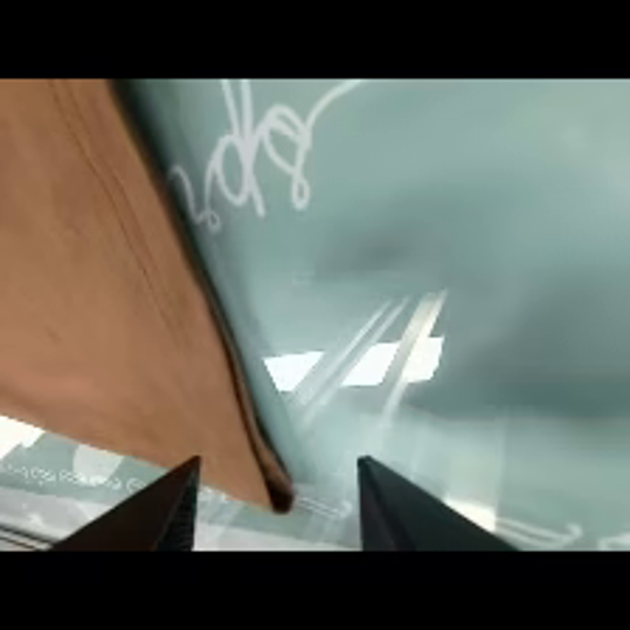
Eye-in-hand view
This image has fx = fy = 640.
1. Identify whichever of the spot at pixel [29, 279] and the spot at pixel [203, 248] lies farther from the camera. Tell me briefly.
That's the spot at pixel [29, 279].
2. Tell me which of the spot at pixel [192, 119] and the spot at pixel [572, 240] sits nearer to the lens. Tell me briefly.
I'd say the spot at pixel [572, 240].
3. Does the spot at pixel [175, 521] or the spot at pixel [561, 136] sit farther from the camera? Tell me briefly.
The spot at pixel [175, 521] is further.
